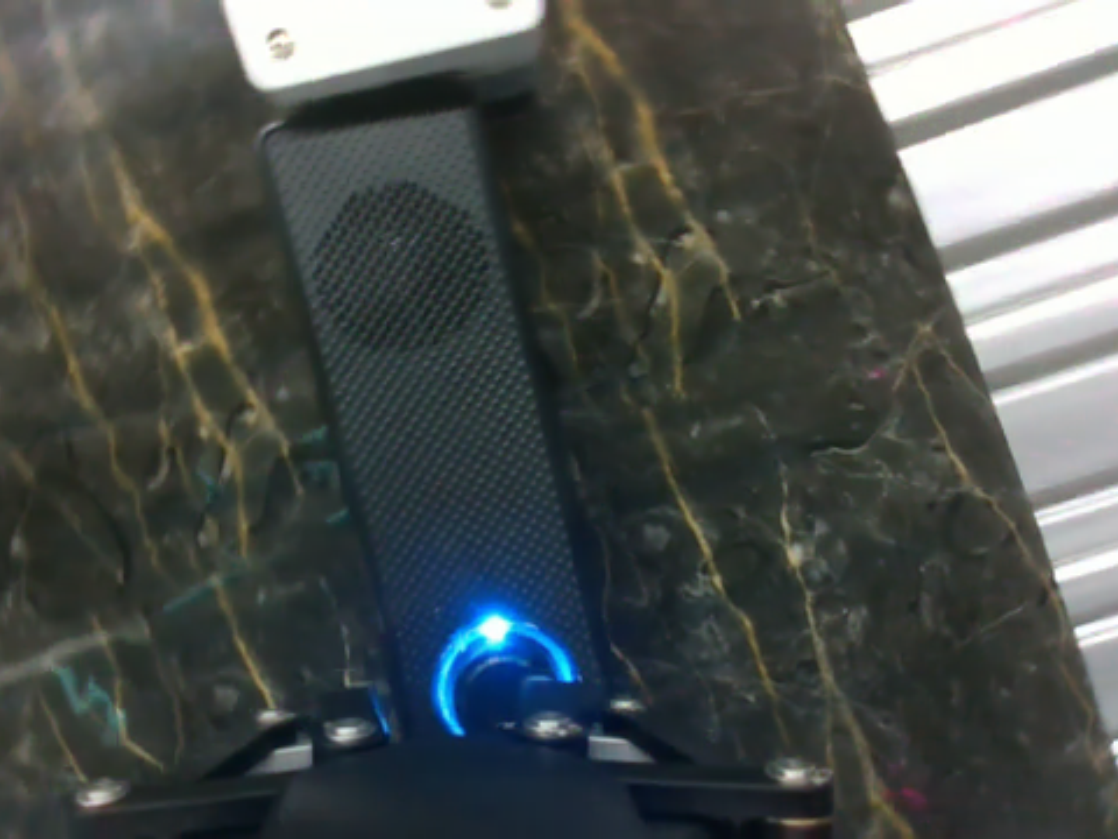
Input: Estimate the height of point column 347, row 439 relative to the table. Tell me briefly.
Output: Its height is 5.7 centimeters.
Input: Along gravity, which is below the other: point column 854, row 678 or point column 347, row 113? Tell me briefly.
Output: Point column 854, row 678 is lower.
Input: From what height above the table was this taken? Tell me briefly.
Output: The camera is at 32.1 centimeters.
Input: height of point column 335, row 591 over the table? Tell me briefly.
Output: Its height is 0.0 centimeters.
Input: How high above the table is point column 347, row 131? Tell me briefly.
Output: It's 5.7 centimeters up.
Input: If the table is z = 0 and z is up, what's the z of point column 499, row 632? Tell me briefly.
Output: Its height is 5.7 centimeters.
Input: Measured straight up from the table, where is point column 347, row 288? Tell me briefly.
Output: It's 5.8 centimeters up.
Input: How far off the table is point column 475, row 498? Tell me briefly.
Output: It's 5.6 centimeters up.
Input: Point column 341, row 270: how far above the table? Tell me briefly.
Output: Its height is 5.8 centimeters.
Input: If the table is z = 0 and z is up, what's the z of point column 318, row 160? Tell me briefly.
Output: It's 5.8 centimeters up.
